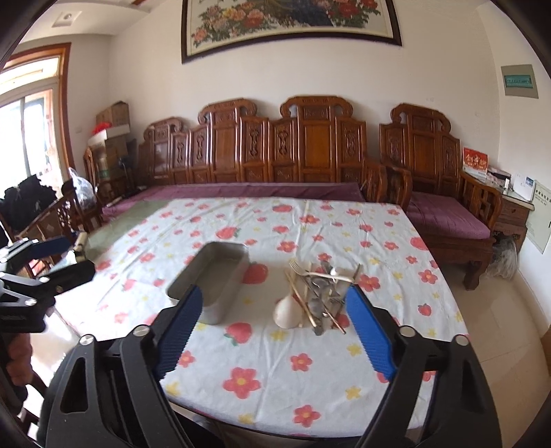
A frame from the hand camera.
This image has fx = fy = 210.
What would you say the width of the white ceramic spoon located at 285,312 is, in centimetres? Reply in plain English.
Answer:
To grasp the white ceramic spoon located at 285,312, the gripper must open about 5.6 cm.
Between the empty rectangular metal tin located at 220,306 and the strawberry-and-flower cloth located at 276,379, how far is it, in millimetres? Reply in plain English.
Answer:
The real-world distance between the strawberry-and-flower cloth located at 276,379 and the empty rectangular metal tin located at 220,306 is approximately 164 mm.
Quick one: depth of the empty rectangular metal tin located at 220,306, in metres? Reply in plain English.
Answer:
The z-distance from the camera to the empty rectangular metal tin located at 220,306 is 0.364 m.
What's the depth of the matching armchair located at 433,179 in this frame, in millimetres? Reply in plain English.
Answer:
The camera sees the matching armchair located at 433,179 at a depth of 1182 mm.
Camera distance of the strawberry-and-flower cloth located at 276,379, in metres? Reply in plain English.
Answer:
The distance from the camera to the strawberry-and-flower cloth located at 276,379 is 0.267 m.
